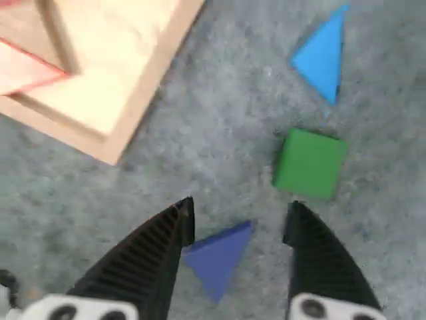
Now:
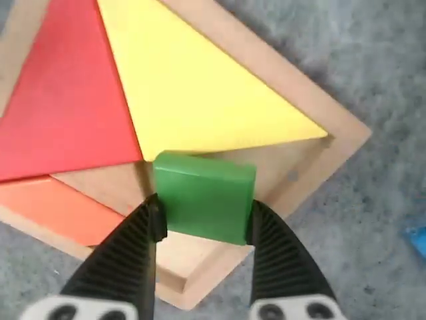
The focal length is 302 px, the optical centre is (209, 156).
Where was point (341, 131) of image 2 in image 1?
out of view
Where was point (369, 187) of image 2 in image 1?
[245, 11]
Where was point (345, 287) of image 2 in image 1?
[252, 127]
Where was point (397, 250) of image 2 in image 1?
[286, 78]
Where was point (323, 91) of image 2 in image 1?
out of view
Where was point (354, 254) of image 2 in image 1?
[250, 87]
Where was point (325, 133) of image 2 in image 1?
out of view
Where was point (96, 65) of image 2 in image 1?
out of view
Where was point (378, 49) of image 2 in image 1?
out of view
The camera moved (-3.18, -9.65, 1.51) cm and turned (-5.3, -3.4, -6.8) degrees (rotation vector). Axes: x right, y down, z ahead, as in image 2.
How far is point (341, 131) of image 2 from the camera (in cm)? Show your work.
Same point in image 1: out of view, so can't triangulate
Estimated depth ≈ 10.9 cm
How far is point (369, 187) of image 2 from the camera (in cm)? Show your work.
Same point in image 1: (245, 11)
Lens distortion: small
Corrected for the turn = (245, 11) rotated by (5.3, 3.4, 6.8) degrees = (285, -20)
Parallax in y = -20 - 187 = -207 px
Pixels from centre = -20 - 156 = -176 px
Depth = (focal length * move down - pixels from centre * move ahead) / parallax = (302 * (-9.65) - (-176) * 1.51) / (-207) = (-2914.3 - (-265.76)) / (-207) = -2648.54 / (-207) = 12.8 cm
